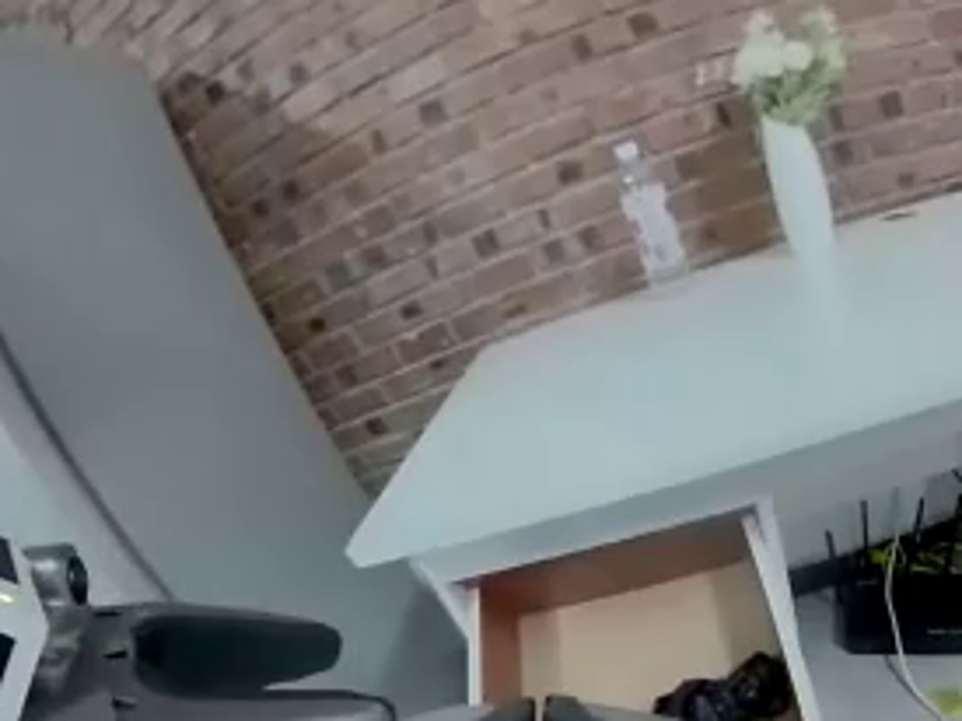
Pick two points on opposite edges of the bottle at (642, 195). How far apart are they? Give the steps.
Real span ~ 20.4 cm
Edge pixels: (624, 141), (671, 281)
Span in pixels = sqrt((671 - 624)**2 + (281 - 141)**2) = 148 px
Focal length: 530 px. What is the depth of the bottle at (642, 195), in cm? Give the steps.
Depth = focal length * real span / span in pixels = 530 * 20.4 / 148 = 73.1 cm
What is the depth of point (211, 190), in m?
0.817
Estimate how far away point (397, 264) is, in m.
0.869
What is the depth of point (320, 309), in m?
0.910
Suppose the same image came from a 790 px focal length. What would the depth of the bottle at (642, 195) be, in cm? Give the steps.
Depth = focal length * real span / span in pixels = 790 * 20.4 / 148 = 108.9 cm
